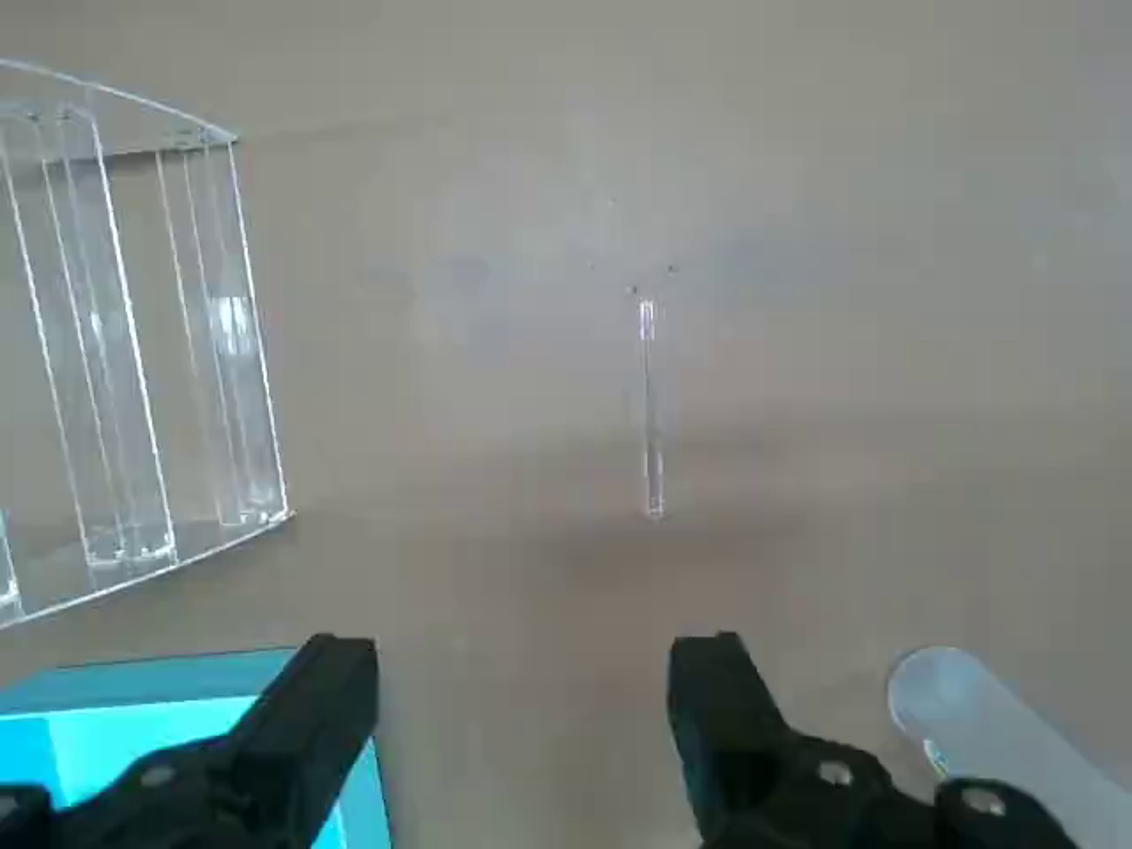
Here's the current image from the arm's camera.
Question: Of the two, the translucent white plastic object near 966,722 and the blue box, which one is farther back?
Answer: blue box

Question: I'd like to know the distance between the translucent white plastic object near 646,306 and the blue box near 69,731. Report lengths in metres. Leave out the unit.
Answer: 0.649

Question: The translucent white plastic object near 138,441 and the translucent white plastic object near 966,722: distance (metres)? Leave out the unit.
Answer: 0.688

